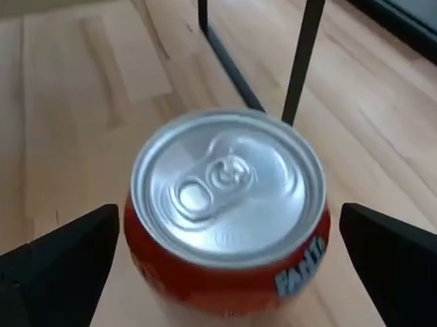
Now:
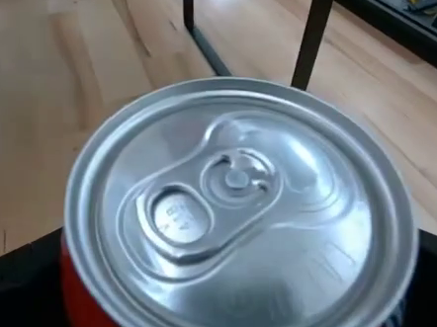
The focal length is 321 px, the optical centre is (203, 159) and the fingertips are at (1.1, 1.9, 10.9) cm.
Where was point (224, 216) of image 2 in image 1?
[218, 196]
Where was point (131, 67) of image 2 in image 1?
[152, 69]
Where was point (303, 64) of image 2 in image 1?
[298, 68]
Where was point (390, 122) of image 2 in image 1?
[381, 115]
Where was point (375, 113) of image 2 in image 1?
[368, 105]
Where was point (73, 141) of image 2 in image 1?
[107, 136]
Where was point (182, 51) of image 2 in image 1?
[197, 52]
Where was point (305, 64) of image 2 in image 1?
[299, 69]
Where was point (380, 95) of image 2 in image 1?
[375, 90]
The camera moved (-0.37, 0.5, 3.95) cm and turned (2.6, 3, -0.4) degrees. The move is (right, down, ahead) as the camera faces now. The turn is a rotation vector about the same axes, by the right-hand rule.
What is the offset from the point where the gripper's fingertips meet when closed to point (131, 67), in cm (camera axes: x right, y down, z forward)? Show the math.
In image 1: (152, 69)
Lens distortion: small
Without the rotation = (152, 69) rotated by (-2.6, -3, 0.4) degrees = (136, 83)
Parallax in y = 83 − 67 = 16 px
Pixels from centre = 83 − 159 = -76 px
Depth = (focal length × move down − pixels from centre × move ahead) / parallax = (321 × 0.5 − (-76) × 3.95) / 16 = (160.5 − (-300.2)) / 16 = 460.7 / 16 = 28.8 cm
Right of the camera = (x − centre x) × depth / focal length = (131 − 203) × 28.8 / 321 = -6.5 cm
Down from the camera = (y − centre y) × depth / focal length = (67 − 159) × 28.8 / 321 = -8.3 cm
Offset = (right, down, depth) − fingertips = (-6.5, -8.3, 28.8) − (1.1, 1.9, 10.9) = (-7.6, -10.2, 17.9) cm
Is that point where the fingertips would close? no
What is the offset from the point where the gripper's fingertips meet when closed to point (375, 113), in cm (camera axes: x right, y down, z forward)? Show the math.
In image 1: (368, 105)
Lens distortion: small
Without the rotation = (368, 105) rotated by (-2.6, -3, 0.4) degrees = (347, 122)
Parallax in x = 347 − 375 = -28 px
Pixels from centre = 347 − 203 = 144 px
Depth = (focal length × move right − pixels from centre × move ahead) / parallax = (321 × (-0.37) − 144 × 3.95) / (-28) = (-118.77 − 568.8) / (-28) = -687.57 / (-28) = 24.6 cm
Right of the camera = (x − centre x) × depth / focal length = (375 − 203) × 24.6 / 321 = 13.2 cm
Down from the camera = (y − centre y) × depth / focal length = (113 − 159) × 24.6 / 321 = -3.5 cm
Offset = (right, down, depth) − fingertips = (13.2, -3.5, 24.6) − (1.1, 1.9, 10.9) = (12.1, -5.4, 13.7) cm
Is that point where the fingertips would close? no
